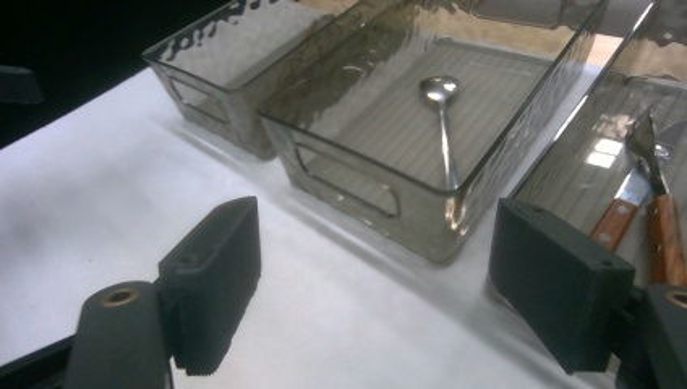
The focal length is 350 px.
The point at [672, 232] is 1.7 centimetres above the table.
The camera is 21.4 centimetres above the table.
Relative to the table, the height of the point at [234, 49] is 3.0 centimetres.
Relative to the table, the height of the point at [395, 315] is 0.0 centimetres.
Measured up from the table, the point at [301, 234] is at 0.0 centimetres.
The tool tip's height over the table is 12.3 centimetres.
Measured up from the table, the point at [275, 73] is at 7.0 centimetres.
